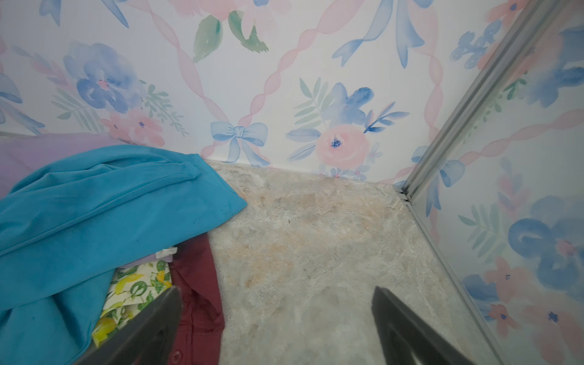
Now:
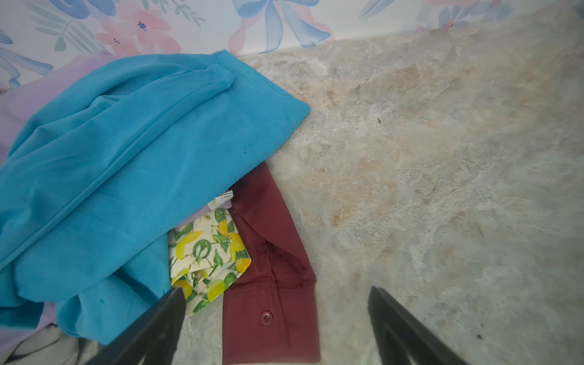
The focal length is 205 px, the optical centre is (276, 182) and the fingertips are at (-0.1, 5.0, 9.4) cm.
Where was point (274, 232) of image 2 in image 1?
[201, 285]
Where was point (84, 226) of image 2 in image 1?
[52, 249]
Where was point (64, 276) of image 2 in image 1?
[17, 286]
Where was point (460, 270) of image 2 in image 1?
[323, 326]
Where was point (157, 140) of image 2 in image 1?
[132, 201]
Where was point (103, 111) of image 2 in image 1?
[101, 174]
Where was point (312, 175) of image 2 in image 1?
[239, 249]
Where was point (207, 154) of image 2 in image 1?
[166, 218]
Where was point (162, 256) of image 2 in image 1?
[103, 288]
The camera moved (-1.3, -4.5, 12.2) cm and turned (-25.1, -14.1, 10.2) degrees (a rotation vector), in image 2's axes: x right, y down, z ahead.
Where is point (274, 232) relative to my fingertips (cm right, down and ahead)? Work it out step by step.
Match in image 1: (201, 285)
Lens distortion: small, but non-square pixels can throw off triangulation
Estimated depth ≈ 22.7 cm
Right of the camera ≈ -0.2 cm
Down from the camera ≈ 5.2 cm
From the fingertips = (right, down, depth) − fingertips = (-0.2, 5.2, 22.7) − (-0.1, 5.0, 9.4) = (-0.1, 0.2, 13.3) cm
Between the fingers? no
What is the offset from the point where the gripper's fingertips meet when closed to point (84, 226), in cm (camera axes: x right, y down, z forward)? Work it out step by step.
Match in image 1: (52, 249)
Lens distortion: small
With the camera's turn undone = (52, 249) rotated by (25.1, 14.1, -10.2) degrees = (154, 179)
Shift in x = 154 − 84 = 70 px
Pixels from centre = 154 − 276 = -122 px
Depth = (focal length × move right − pixels from centre × move ahead) / shift = (205 × (-1.3) − (-122) × 12.2) / 70 = (-266.5 − (-1488.4)) / 70 = 1221.9 / 70 = 17.5 cm
Right of the camera ≈ -16.4 cm
Down from the camera ≈ 3.5 cm
From the fingertips = (right, down, depth) − fingertips = (-16.4, 3.5, 17.5) − (-0.1, 5.0, 9.4) = (-16.3, -1.5, 8.1) cm
Between the fingers? no
